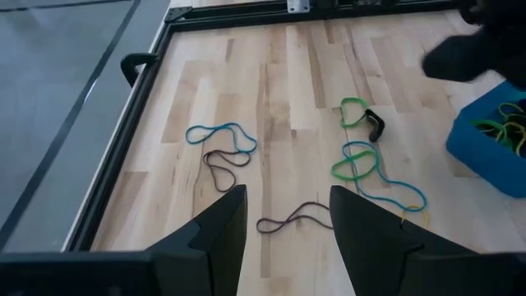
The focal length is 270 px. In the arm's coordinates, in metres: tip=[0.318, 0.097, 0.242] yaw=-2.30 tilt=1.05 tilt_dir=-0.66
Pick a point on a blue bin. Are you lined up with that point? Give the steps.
Blue bin: at (490, 159)
Spot straight below the gripper: below the image
Offset right in the image ≈ 0.247 m
Offset up in the image ≈ 0.145 m
Image right, in the arm's axes = (cos(yaw), sin(yaw)) = (cos(-2.30), sin(-2.30)) = (-0.666, -0.746)
Image up, in the arm's axes = (-sin(yaw), cos(yaw)) = (0.746, -0.666)
Move = offset right × image right + offset up × image up = 0.247 × (-0.666, -0.746) + 0.145 × (0.746, -0.666) = (-0.056, -0.281) m
Target = tip + move = (0.318, 0.097) + (-0.056, -0.281) = (0.262, -0.184) m
Distance to move = √((-0.056)² + (-0.281)²) = 0.287 m
Lined up (within 0.02 m)? 0.287 ≥ 0.02, so no
